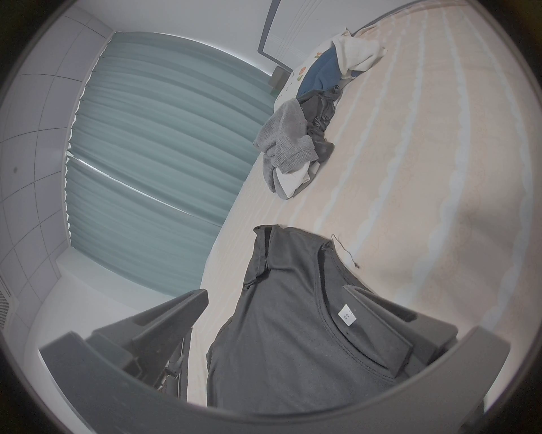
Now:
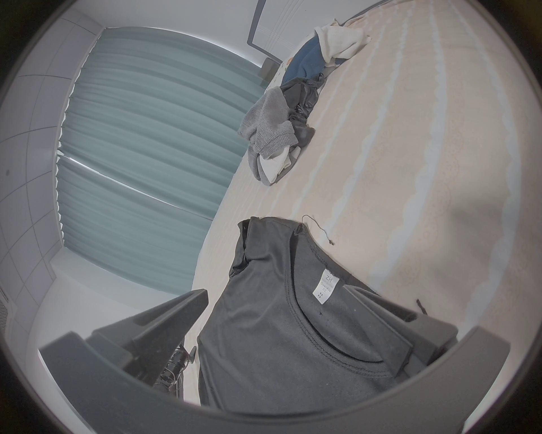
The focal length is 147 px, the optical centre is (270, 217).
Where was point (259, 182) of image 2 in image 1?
[273, 194]
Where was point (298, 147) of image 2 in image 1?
[317, 163]
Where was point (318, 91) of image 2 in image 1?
[335, 103]
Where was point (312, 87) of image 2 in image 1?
[328, 100]
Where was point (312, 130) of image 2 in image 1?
[331, 145]
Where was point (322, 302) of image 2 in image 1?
[348, 323]
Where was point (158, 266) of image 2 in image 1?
[164, 270]
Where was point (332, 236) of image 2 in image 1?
[357, 259]
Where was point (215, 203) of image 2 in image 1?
[225, 210]
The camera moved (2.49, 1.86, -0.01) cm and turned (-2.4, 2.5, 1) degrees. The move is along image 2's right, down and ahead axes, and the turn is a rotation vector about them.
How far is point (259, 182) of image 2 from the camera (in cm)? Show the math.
Same point in image 1: (273, 194)
Lens distortion: small
Corrected for the turn = (273, 194) rotated by (2.4, -2.5, -1) degrees = (266, 188)
Parallax in x = 266 − 259 = 7 px, too small to triangulate
Estimated depth ≈ 46.3 cm
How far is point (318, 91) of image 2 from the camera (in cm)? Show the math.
Same point in image 1: (335, 103)
Lens distortion: too large to triangulate
Estimated depth ≈ 31.3 cm
